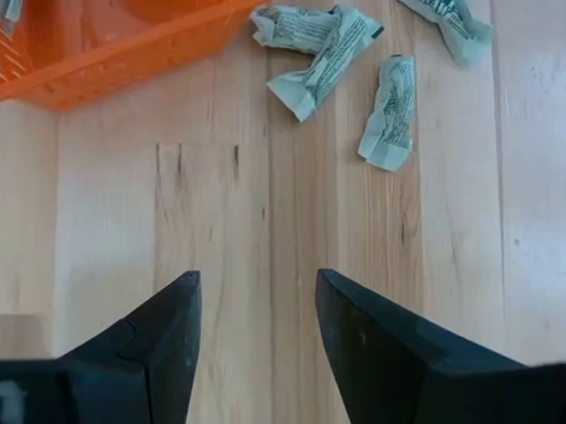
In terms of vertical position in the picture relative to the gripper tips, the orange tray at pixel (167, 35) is further up.
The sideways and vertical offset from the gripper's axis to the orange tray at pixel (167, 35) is 0.03 m to the left and 0.07 m up.
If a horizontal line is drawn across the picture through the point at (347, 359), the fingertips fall above it.
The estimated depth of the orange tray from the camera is 0.13 m.
